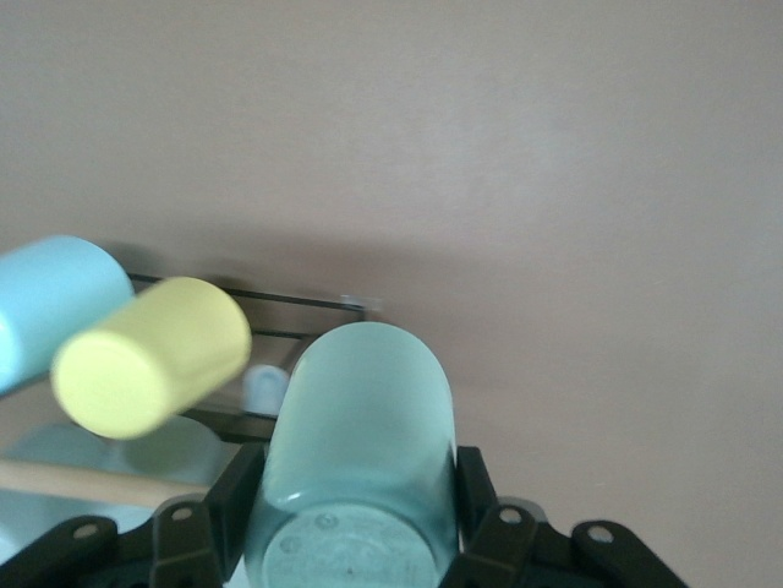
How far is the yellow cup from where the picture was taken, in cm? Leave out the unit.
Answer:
22.2
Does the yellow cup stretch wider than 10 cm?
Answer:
No
